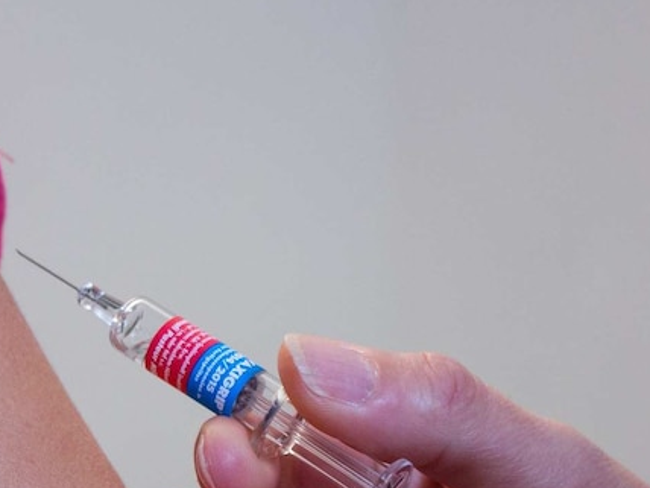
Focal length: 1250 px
camera depth of the syringe @ x=239, y=392: 0.218 meters
closest to lens, the syringe label @ x=199, y=365 or pixel x=29, y=461: pixel x=29, y=461
viewer distance to the blue label band @ x=220, y=377: 0.215 meters
the syringe @ x=239, y=392 / the blue label band @ x=220, y=377 distance: 0.005 meters
line length pixel x=365, y=400 to the syringe label @ x=199, y=365: 0.029 meters
measured distance pixel x=29, y=461 to pixel x=350, y=382: 0.060 meters
camera-to-pixel x=541, y=437 distance: 0.229 meters
pixel x=365, y=400 depth from viewpoint: 0.216 meters
